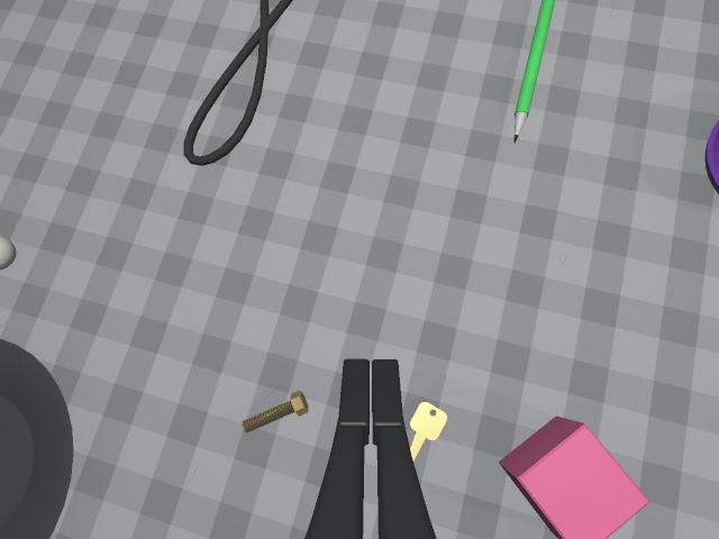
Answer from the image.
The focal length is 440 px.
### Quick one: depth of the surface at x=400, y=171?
Around 307 millimeters.

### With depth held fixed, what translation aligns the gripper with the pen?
Right: 112 millimeters; up: 80 millimeters.

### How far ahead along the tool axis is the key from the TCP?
Around 83 millimeters.

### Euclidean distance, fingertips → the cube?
Around 143 millimeters.

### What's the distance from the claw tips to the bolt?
Around 149 millimeters.

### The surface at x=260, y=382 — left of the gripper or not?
Yes.

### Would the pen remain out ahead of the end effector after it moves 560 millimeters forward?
No.

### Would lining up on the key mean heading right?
Yes.

